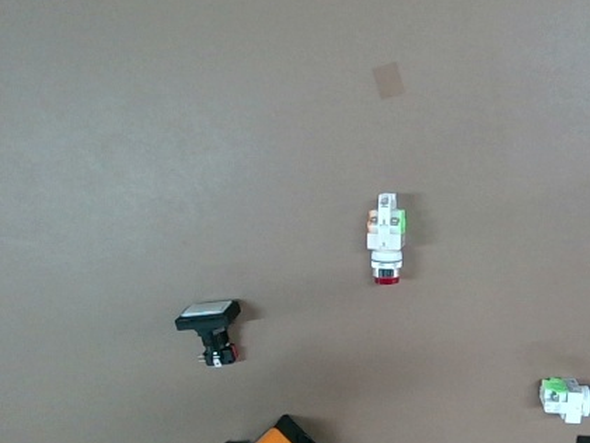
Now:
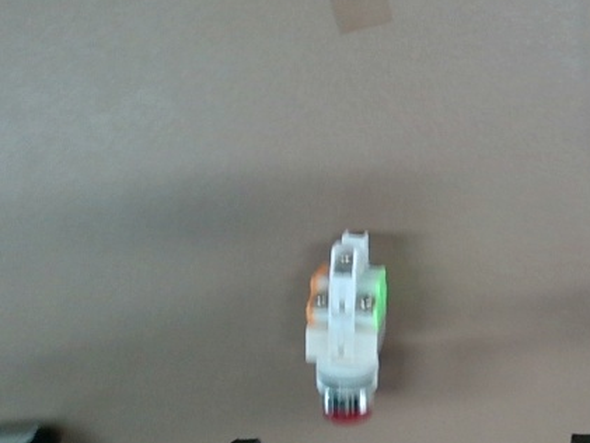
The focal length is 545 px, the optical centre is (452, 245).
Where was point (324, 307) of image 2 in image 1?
[375, 223]
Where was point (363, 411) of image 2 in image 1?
[395, 276]
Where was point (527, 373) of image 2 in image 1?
[479, 265]
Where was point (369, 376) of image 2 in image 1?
[397, 257]
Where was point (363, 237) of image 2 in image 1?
[393, 194]
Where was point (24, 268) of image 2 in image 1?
[231, 217]
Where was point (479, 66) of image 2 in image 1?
[446, 111]
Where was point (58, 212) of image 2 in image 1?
[249, 188]
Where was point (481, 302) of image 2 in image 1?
[453, 227]
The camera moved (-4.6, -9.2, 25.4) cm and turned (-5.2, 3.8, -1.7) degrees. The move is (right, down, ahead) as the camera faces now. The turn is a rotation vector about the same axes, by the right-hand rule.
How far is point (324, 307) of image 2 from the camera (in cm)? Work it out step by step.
Same point in image 1: (375, 223)
Lens distortion: small
Corrected for the turn = (375, 223) rotated by (5.2, -3.8, 1.7) degrees = (338, 170)
Parallax in y = 170 - 307 = -137 px
Pixels from centre = 170 - 245 = -75 px
Depth = (focal length × move down - pixels from centre × move ahead) / parallax = (545 × (-9.2) - (-75) × 25.4) / (-137) = (-5014 - (-1905)) / (-137) = -3109 / (-137) = 22.7 cm
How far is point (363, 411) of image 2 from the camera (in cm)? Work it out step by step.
Same point in image 1: (395, 276)
Lens distortion: small
Corrected for the turn = (395, 276) rotated by (5.2, -3.8, 1.7) degrees = (358, 224)
Parallax in y = 224 - 411 = -187 px
Pixels from centre = 224 - 245 = -21 px
Depth = (focal length × move down - pixels from centre × move ahead) / parallax = (545 × (-9.2) - (-21) × 25.4) / (-187) = (-5014 - (-533.4)) / (-187) = -4480.6 / (-187) = 24.0 cm
